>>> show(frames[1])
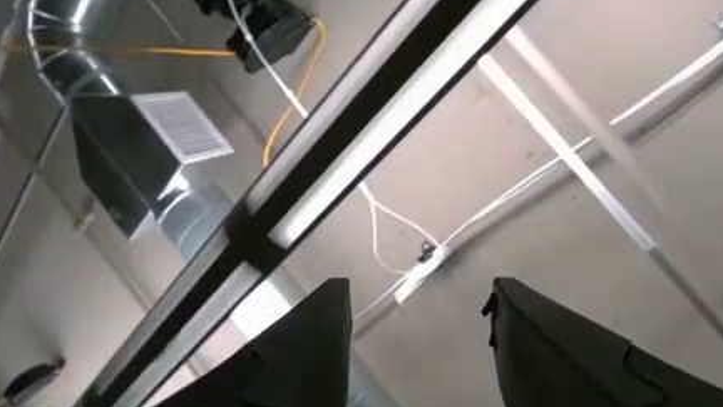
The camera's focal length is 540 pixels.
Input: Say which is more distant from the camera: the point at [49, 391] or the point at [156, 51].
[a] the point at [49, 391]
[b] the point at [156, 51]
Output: a
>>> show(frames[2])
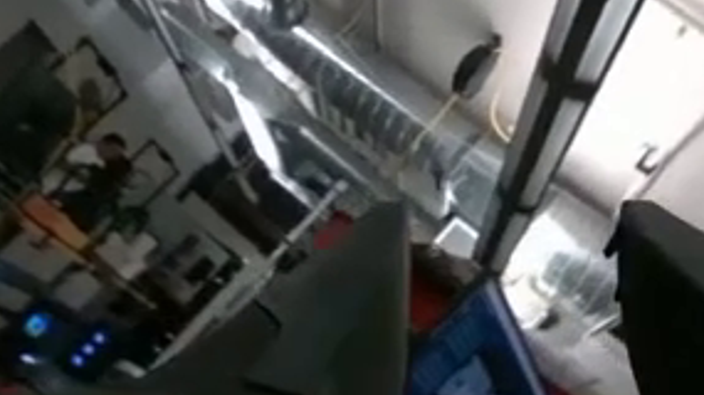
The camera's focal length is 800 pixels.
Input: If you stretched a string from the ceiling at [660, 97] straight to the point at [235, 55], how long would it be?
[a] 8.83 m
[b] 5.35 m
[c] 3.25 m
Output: c
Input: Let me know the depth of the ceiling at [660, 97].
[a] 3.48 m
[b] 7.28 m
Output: a
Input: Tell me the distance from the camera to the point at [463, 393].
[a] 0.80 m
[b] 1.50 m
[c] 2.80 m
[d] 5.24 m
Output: b
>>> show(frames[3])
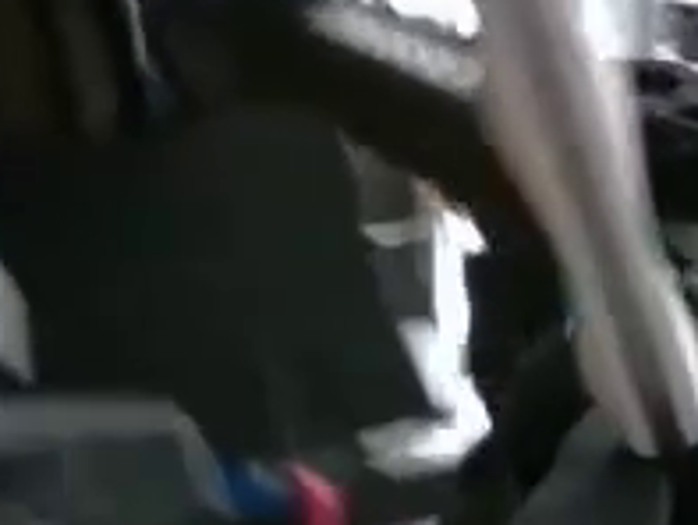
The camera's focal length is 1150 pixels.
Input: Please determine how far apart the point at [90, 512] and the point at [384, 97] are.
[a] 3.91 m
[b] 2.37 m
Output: b
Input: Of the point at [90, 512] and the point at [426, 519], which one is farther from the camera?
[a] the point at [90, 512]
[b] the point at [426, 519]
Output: a
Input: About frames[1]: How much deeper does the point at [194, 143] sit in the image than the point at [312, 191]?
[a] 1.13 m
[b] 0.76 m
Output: b
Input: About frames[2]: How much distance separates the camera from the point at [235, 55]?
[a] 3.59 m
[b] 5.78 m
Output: b
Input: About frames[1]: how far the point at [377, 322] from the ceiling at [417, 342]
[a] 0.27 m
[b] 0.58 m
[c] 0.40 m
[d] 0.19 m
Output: d
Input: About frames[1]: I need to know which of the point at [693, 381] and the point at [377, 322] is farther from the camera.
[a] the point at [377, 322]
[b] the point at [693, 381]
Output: a
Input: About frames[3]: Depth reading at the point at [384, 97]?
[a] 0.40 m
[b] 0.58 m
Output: a
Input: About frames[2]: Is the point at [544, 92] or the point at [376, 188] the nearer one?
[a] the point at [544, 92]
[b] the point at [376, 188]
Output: a
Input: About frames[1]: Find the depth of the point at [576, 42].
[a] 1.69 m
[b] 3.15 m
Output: a
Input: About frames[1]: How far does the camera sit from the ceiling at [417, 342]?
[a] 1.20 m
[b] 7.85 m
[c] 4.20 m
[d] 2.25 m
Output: d
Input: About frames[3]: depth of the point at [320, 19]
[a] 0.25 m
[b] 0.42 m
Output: b
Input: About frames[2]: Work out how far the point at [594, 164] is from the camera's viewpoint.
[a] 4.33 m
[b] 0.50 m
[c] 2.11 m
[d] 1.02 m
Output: a
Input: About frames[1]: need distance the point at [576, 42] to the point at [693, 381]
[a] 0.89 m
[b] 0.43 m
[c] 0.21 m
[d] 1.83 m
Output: d
